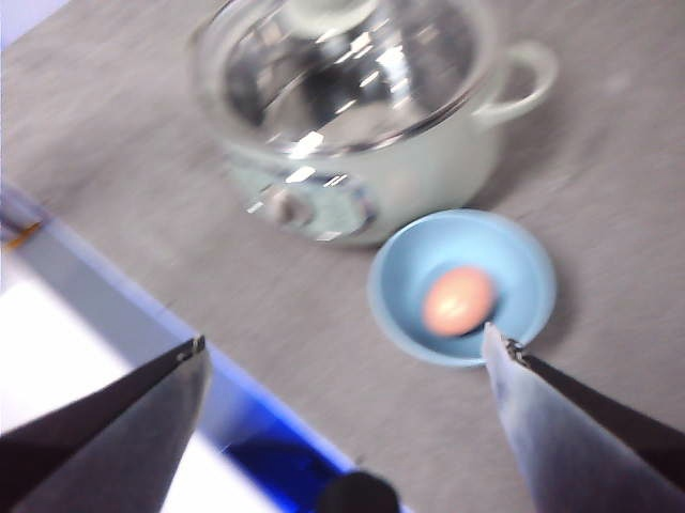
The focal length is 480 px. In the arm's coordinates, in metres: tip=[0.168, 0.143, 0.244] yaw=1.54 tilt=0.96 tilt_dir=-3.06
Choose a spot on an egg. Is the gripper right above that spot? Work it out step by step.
Egg: pixel (459, 300)
Where the gripper would land: (399, 481)
Offset right in the image ≈ 0.052 m
Offset up in the image ≈ 0.113 m
Image right, in the arm's axes = (cos(yaw), sin(yaw)) = (cos(1.54), sin(1.54)) = (0.031, 1.000)
Image up, in the arm's axes = (-sin(yaw), cos(yaw)) = (-1.000, 0.031)
Move = offset right × image right + offset up × image up = 0.052 × (0.031, 1.000) + 0.113 × (-1.000, 0.031) = (-0.111, 0.056) m
New position = tip + move = (0.168, 0.143) + (-0.111, 0.056) = (0.057, 0.199) m
Distance to move = √((-0.111)² + 0.056²) = 0.124 m
Lined up (within 0.02 m)? 0.124 ≥ 0.02, so no
